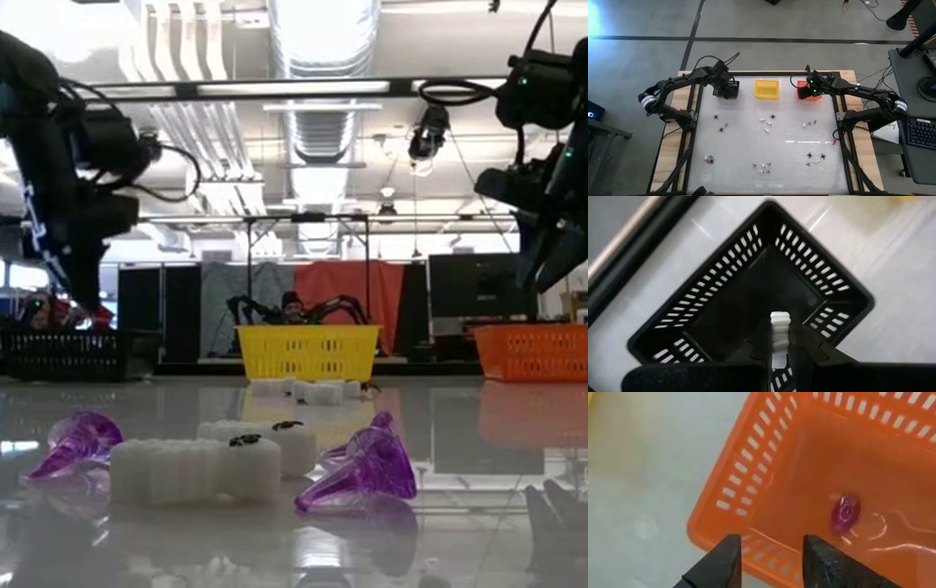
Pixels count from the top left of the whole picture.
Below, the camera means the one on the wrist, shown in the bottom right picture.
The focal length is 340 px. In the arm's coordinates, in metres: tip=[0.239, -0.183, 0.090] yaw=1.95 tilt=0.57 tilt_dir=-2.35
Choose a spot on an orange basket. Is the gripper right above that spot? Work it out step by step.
Orange basket: pixel (905, 499)
Where the gripper would land: (803, 553)
Error right in the image ≈ 0.058 m
Error up in the image ≈ 0.031 m
Image right, in the arm's axes = (cos(yaw), sin(yaw)) = (cos(1.95), sin(1.95)) = (-0.370, 0.929)
Image up, in the arm's axes = (-sin(yaw), cos(yaw)) = (-0.929, -0.370)
Move = error right × image right + error up × image up = 0.058 × (-0.370, 0.929) + 0.031 × (-0.929, -0.370) = (-0.050, 0.042) m
New position = tip + move = (0.239, -0.183) + (-0.050, 0.042) = (0.189, -0.141) m
Length of the move = √((-0.050)² + 0.042²) = 0.065 m
Lined up (within 0.02 m)? 0.065 ≥ 0.02, so no
